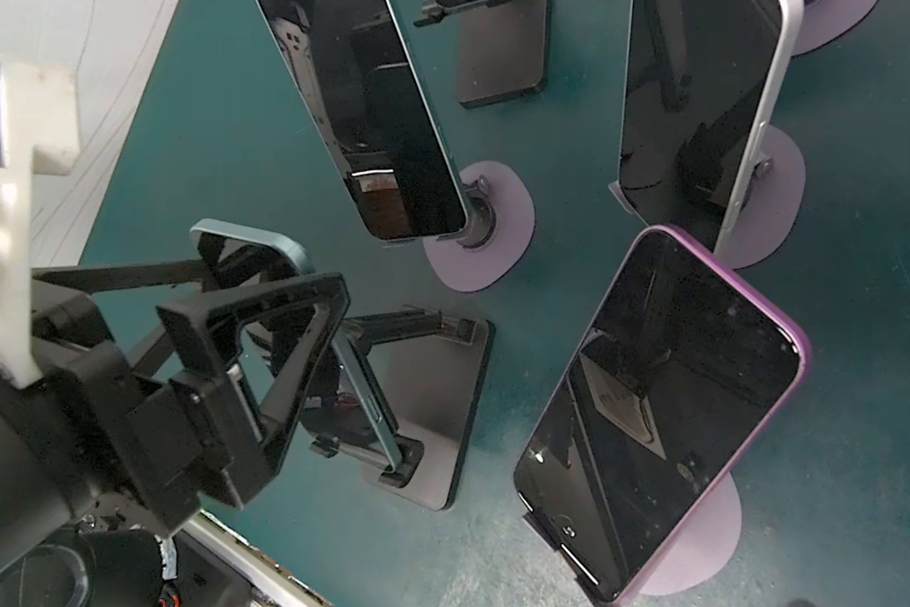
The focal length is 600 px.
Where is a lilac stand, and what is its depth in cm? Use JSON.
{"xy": [468, 269], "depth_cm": 40.5}
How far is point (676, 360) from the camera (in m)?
0.212
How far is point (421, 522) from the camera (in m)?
0.378
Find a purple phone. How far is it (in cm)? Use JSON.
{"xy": [689, 362], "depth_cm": 20.8}
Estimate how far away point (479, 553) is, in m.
0.357
